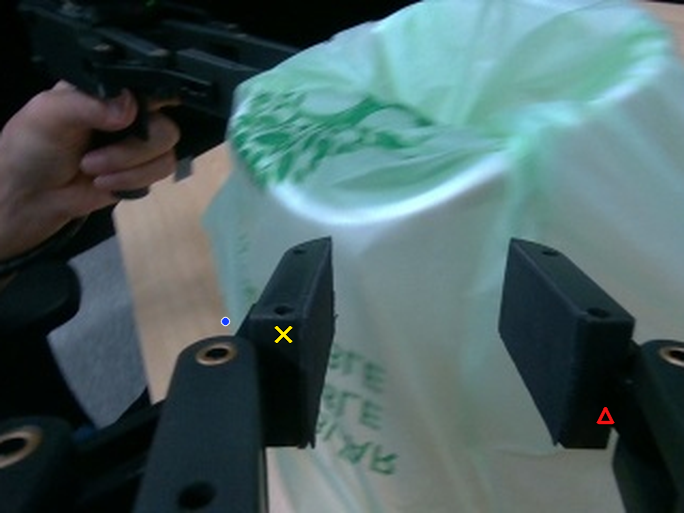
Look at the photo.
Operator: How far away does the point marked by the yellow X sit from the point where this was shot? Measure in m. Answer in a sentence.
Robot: From where the picture was taken, the point marked by the yellow X is about 0.073 meters away.
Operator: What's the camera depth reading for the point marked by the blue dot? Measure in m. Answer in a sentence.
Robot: Measured from the camera, the point marked by the blue dot is 0.339 meters away.
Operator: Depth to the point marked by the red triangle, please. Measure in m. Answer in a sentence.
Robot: The depth of the point marked by the red triangle is 0.072 meters.
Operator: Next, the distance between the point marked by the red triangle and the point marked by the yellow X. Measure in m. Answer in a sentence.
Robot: The estimated distance from the point marked by the yellow X to the point marked by the red triangle is 0.054 meters.
